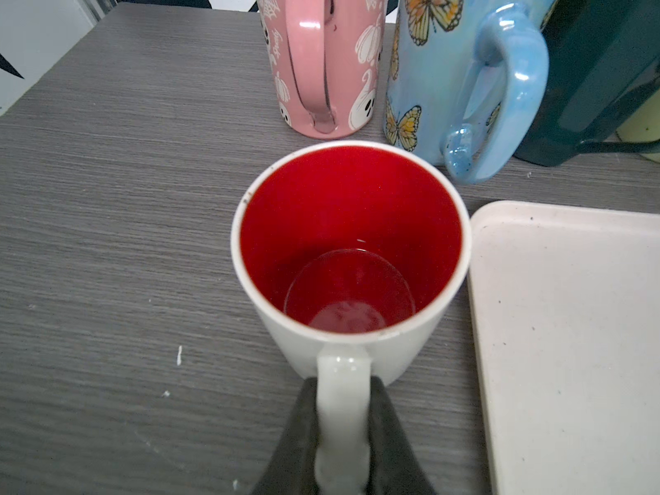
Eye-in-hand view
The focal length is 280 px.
Operator: Give me the depth of the pink mug.
Robot: 13.5 cm
Operator: Where in the image can you see a butterfly mug?
Robot: (427, 86)
Operator: At which pixel can you see the cream tray, and how far away, in cm?
Robot: (598, 342), 15.4 cm
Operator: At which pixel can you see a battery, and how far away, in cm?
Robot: Not in this picture
Operator: Where in the image do you see a grey table, and how far from the camera (in cm)?
Robot: (105, 215), 20.9 cm
